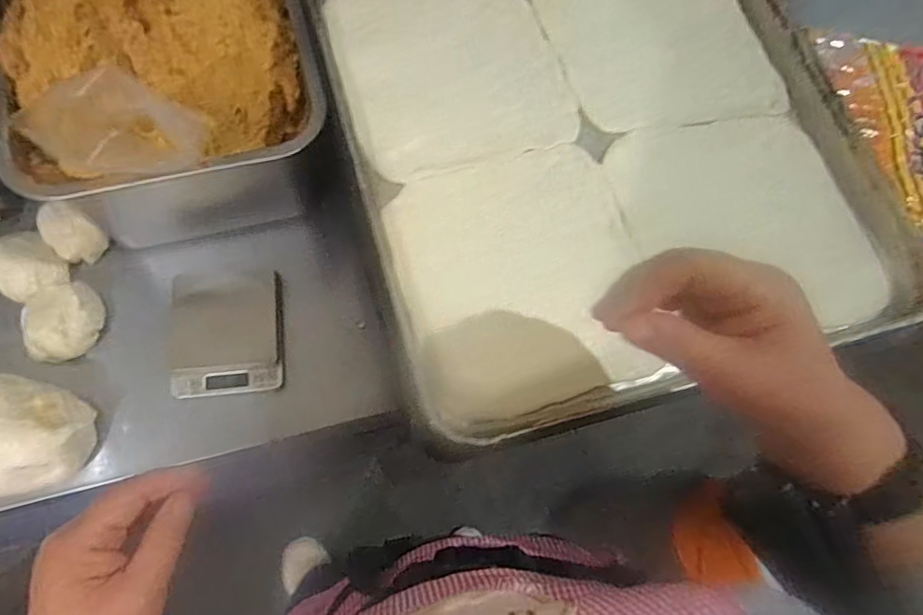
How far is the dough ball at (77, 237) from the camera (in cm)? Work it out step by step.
Edges: (40, 206), (98, 260)
Physical size ≈ 7.8 cm
Size in pixels = √((98 − 40)² + (260 − 206)²) = 79 px
Focal length ≈ 540 px
Distance from the camera = focal length × physical size / size in pixels = 540 × 7.8 / 79 = 53.3 cm
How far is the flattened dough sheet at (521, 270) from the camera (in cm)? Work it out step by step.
Edges: (474, 163), (550, 409)
Physical size ≈ 19.0 cm
Size in pixels = √((550 − 474)² + (409 − 163)²) = 257 px
Distance from the camera = focal length × physical size / size in pixels = 540 × 19.0 / 257 = 39.9 cm
